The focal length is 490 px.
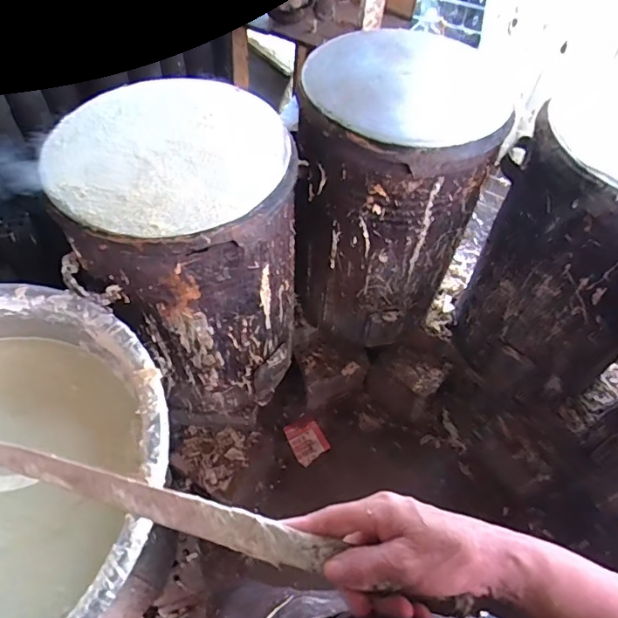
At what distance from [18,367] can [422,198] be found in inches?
28.55

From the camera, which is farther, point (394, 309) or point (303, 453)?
point (303, 453)

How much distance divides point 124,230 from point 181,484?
725mm

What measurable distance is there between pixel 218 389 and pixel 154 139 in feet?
1.732

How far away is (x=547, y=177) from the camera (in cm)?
81.5

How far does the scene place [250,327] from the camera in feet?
2.999

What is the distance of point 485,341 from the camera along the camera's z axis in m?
1.164

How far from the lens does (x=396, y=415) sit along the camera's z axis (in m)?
1.428

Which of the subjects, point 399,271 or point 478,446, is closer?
point 399,271

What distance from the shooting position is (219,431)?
1202mm

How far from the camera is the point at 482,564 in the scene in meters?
0.300

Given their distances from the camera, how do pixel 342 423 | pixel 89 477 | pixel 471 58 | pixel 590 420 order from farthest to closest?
pixel 342 423 > pixel 590 420 > pixel 471 58 > pixel 89 477

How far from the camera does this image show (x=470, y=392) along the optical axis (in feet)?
4.641

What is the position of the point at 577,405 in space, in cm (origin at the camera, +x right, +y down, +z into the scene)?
(62.9, 22.6, 114.3)

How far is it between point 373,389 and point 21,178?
105.8cm

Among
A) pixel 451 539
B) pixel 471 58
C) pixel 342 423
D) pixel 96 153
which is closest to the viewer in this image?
pixel 451 539

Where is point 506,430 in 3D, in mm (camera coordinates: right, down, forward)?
(505, 311, 1246)

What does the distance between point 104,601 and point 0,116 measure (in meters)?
1.036

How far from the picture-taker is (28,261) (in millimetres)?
1200

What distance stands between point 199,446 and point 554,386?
850 mm

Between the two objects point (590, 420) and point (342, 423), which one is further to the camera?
point (342, 423)

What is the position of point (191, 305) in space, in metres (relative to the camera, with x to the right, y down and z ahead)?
(-0.190, -0.005, 0.788)

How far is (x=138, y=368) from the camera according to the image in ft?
2.215
